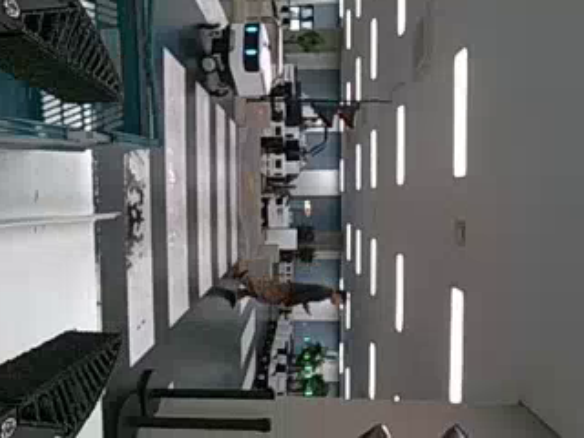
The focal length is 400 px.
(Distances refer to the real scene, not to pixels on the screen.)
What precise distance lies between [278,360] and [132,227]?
7.992 m

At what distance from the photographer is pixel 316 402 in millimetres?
2954

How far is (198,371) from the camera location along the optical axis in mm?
4015

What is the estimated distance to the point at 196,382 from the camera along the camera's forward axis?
3.963 m

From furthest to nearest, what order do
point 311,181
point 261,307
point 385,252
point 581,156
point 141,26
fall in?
1. point 311,181
2. point 261,307
3. point 385,252
4. point 581,156
5. point 141,26

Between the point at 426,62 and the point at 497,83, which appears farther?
the point at 426,62

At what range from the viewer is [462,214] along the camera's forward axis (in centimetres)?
408.8

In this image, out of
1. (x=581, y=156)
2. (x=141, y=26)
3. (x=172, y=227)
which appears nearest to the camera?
(x=141, y=26)

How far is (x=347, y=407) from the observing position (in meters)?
2.888

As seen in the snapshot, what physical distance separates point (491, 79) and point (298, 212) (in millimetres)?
10922

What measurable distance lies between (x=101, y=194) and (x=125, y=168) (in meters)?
0.330

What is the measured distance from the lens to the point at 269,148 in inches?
363.31

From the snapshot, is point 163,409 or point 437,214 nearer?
point 163,409

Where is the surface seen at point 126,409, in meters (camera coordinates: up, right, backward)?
(-1.144, -0.989, -2.307)

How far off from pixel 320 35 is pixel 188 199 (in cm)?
1204.3

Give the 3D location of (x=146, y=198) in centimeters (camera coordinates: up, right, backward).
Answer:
(14.7, -101.6, -271.2)

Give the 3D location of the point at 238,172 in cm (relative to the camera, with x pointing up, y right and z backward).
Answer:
(76.7, -89.5, -649.0)

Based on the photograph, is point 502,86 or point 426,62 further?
point 426,62

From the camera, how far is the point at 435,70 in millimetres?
4852

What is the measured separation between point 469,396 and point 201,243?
9.990 feet

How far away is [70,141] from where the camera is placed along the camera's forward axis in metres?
0.306

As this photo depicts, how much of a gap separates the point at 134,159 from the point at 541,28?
2.874m

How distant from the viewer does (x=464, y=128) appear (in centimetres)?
400.5
